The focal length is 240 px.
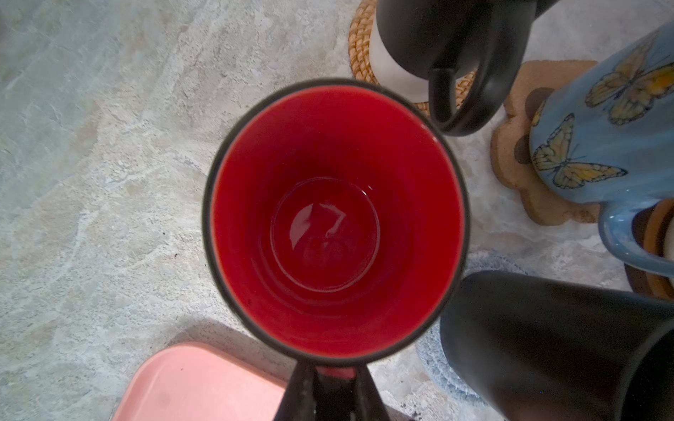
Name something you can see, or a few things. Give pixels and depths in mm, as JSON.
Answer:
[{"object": "red cup", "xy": [334, 218], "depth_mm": 145}, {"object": "paw-shaped coaster", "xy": [511, 151], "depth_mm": 192}, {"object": "black cup", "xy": [448, 37], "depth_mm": 118}, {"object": "rattan coaster", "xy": [360, 42], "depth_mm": 185}]

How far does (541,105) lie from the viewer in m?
0.188

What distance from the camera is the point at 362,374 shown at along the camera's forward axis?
0.070 meters

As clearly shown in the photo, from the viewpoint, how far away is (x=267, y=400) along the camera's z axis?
15.5 cm

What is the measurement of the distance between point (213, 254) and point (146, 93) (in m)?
0.166

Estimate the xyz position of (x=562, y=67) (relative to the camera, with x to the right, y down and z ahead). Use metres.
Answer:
(0.175, -0.104, 0.204)

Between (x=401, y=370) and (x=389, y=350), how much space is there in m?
0.123

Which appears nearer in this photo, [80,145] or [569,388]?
[569,388]

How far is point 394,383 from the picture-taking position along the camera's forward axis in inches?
6.73

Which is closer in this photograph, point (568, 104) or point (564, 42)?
point (568, 104)

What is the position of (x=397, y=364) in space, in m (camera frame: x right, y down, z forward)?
(0.044, 0.106, 0.173)

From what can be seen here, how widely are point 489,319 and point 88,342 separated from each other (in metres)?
0.254

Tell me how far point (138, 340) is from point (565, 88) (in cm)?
32.9

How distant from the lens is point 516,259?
192mm

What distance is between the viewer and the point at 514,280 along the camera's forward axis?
0.481ft

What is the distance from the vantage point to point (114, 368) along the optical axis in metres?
0.148

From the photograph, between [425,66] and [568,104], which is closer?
[425,66]

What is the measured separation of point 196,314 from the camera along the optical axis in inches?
6.21
